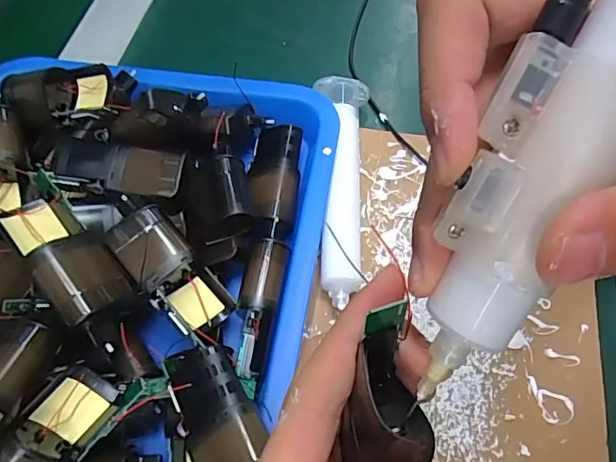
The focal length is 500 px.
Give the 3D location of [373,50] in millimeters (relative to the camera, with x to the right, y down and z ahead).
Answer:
(57, -154, 429)

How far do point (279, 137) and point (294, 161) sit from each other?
25 millimetres

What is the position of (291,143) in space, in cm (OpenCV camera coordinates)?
(-1.1, -6.0, 34.6)

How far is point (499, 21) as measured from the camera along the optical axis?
118mm

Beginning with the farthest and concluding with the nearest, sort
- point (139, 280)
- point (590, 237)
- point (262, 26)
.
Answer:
point (262, 26), point (139, 280), point (590, 237)

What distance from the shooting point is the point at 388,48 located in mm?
432

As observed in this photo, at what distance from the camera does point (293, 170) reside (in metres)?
0.339

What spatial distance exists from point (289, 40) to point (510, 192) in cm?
37.6

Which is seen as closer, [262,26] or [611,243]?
[611,243]

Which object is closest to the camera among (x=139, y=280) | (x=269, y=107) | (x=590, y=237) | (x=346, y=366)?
(x=590, y=237)

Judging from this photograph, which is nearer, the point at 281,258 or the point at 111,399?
the point at 111,399

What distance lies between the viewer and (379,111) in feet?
1.295

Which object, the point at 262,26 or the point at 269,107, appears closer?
the point at 269,107

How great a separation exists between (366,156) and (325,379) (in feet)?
0.831

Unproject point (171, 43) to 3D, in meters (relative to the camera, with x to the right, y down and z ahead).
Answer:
(-0.122, -0.169, 0.471)

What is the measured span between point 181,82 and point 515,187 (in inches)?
12.08

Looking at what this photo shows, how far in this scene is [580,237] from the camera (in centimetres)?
10.1

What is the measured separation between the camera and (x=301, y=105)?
35.7cm

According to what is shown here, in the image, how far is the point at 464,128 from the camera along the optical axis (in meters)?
0.116

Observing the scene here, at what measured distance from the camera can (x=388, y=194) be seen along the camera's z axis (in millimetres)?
357

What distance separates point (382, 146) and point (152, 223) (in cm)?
17.7

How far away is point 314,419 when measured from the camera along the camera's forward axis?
0.144m

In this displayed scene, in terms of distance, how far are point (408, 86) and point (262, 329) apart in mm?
253
